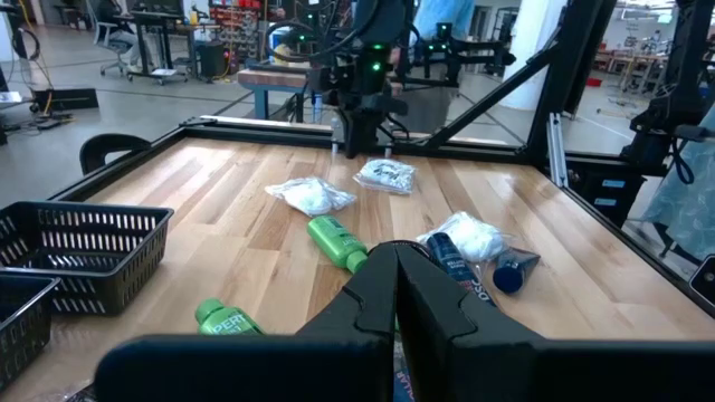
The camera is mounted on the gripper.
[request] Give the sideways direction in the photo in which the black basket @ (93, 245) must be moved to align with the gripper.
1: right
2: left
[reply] 1: right
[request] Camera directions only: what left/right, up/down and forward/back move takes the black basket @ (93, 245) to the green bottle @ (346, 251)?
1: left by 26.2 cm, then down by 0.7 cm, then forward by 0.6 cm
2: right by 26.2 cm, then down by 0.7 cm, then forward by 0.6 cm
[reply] 2: right by 26.2 cm, then down by 0.7 cm, then forward by 0.6 cm
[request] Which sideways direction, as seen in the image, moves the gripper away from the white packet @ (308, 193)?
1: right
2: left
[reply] 1: right
